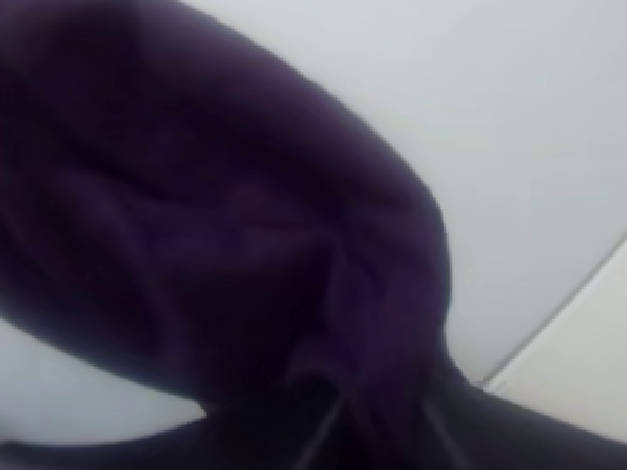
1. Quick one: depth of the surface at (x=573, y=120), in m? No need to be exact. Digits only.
0.54
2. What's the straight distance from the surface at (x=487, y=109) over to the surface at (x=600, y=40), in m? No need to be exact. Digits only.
0.17
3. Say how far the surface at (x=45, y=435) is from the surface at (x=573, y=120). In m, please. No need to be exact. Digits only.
0.72
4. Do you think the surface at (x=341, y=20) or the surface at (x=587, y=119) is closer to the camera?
surface at (x=341, y=20)
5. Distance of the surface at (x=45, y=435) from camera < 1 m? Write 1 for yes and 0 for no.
1
